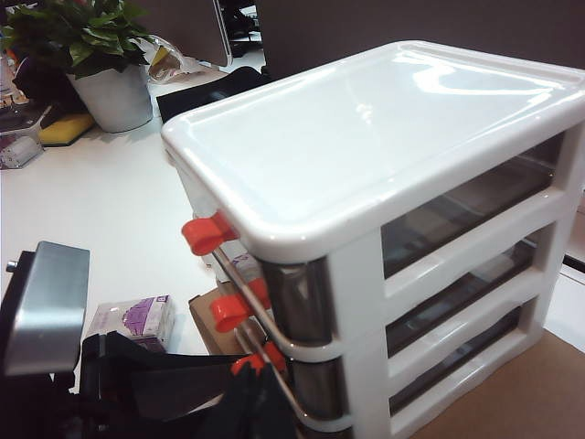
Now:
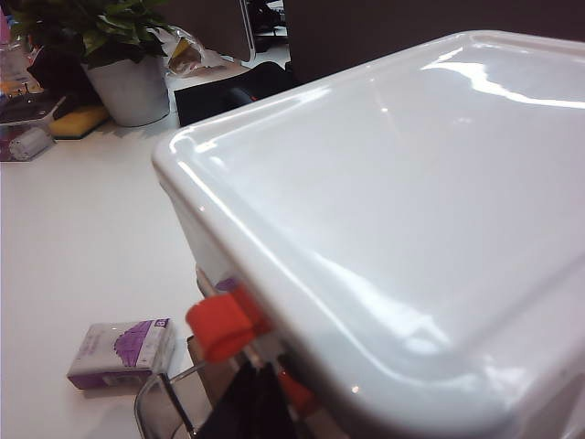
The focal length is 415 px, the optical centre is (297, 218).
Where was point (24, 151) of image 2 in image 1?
[15, 159]
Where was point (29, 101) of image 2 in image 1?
[16, 111]
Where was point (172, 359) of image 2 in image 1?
[173, 330]
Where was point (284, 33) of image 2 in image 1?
[258, 38]
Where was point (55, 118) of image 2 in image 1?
[42, 127]
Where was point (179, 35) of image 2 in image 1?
[158, 43]
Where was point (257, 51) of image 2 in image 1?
[233, 56]
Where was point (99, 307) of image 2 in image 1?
[102, 293]
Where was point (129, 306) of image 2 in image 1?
[130, 290]
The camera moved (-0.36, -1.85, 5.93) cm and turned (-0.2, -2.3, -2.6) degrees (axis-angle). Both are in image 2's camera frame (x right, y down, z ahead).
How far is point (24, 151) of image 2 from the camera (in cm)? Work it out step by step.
In image 1: (15, 159)
Lens distortion: small
With the camera's turn undone = (15, 159) rotated by (0.2, 2.3, 2.6) degrees = (41, 147)
Parallax in x = 41 - 24 = 17 px
Pixels from centre = 41 - 297 = -256 px
Depth = (focal length * move right - pixels from centre * move ahead) / parallax = (415 * (-0.36) - (-256) * 5.93) / 17 = (-149.4 - (-1518.08)) / 17 = 1368.68 / 17 = 80.5 cm
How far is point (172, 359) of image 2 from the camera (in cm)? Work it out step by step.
In image 1: (173, 330)
Lens distortion: small
With the camera's turn undone = (173, 330) rotated by (0.2, 2.3, 2.6) degrees = (186, 322)
Parallax in y = 322 - 359 = -37 px
Pixels from centre = 322 - 218 = 104 px
Depth = (focal length * move down - pixels from centre * move ahead) / parallax = (415 * (-1.85) - 104 * 5.93) / (-37) = (-767.75 - 616.72) / (-37) = -1384.47 / (-37) = 37.4 cm
